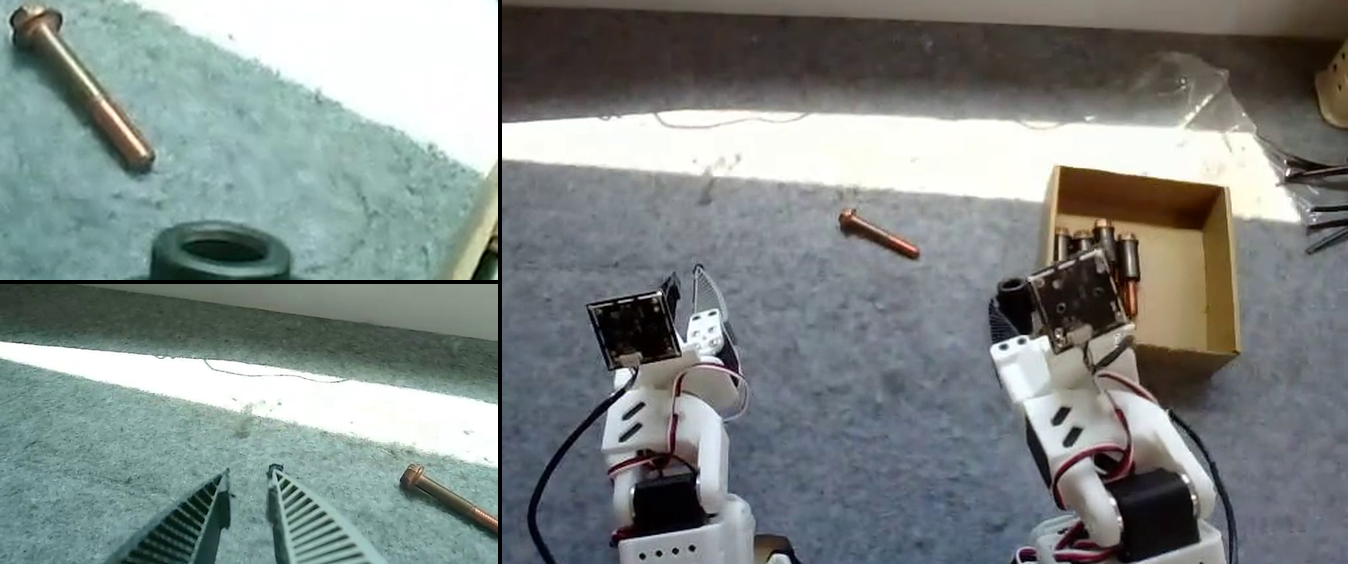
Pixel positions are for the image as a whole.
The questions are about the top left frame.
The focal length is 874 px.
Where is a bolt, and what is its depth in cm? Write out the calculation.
Pixel: (82, 84)
Opposite edges: (17, 8), (154, 156)
Size in the image = √((154 - 17)² + (156 - 8)²) = 202 px
Actual size ≈ 7.6 cm
Distance from the camera = focal length × actual size / size in the image = 874 × 7.6 / 202 = 32.9 cm
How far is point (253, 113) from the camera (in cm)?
33.0
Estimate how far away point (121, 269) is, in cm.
28.7
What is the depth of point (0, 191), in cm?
29.6
